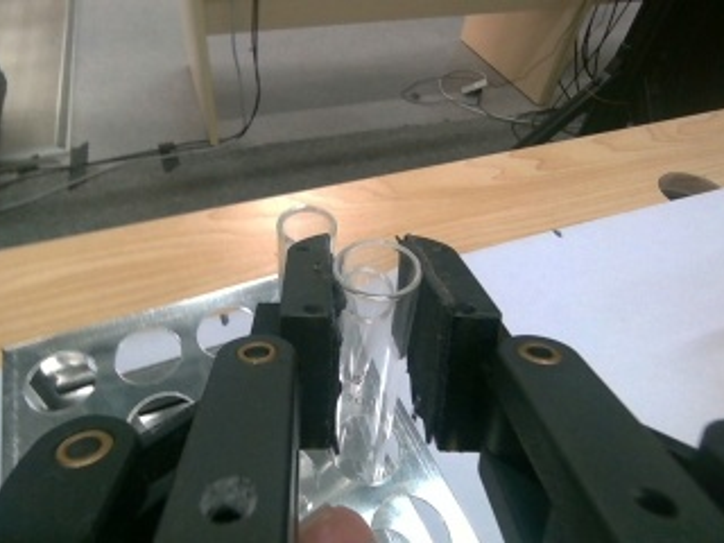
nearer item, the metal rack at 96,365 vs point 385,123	the metal rack at 96,365
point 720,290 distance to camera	29 cm
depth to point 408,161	151 cm
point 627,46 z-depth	129 cm
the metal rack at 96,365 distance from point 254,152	142 cm
